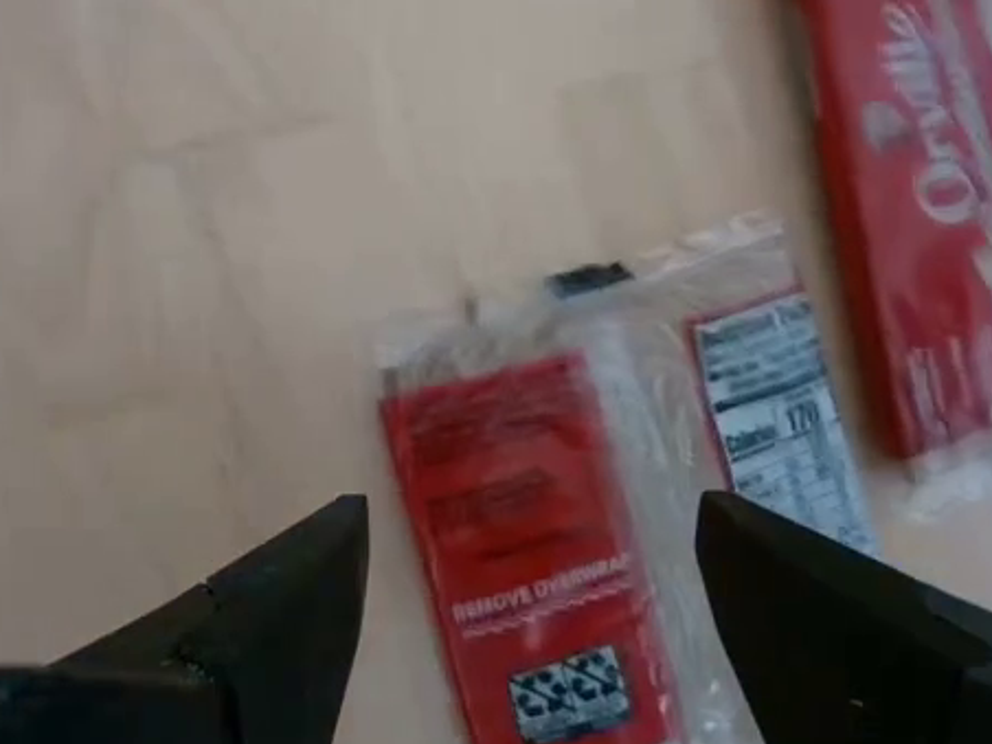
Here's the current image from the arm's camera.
For the fingertips to be even with the red packet @ (514, 503), the arm must advance 25 millimetres.
